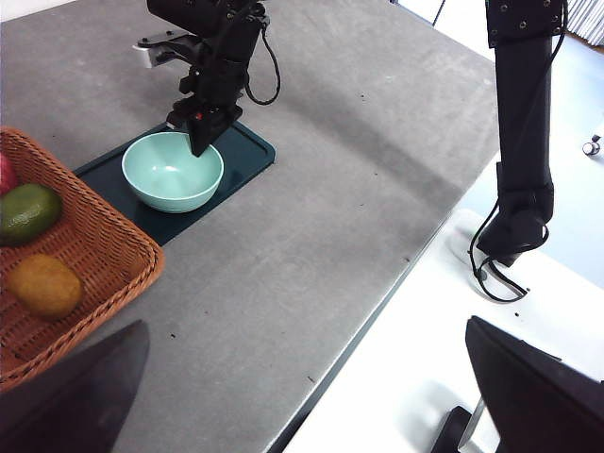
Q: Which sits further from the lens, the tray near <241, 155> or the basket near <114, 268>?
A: tray
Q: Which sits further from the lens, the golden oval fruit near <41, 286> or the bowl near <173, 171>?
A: bowl
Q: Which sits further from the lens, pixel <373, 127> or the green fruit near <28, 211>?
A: pixel <373, 127>
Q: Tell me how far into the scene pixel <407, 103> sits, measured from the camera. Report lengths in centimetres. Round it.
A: 82
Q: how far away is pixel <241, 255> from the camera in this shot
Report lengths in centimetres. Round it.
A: 55
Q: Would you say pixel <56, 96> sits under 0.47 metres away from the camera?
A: no
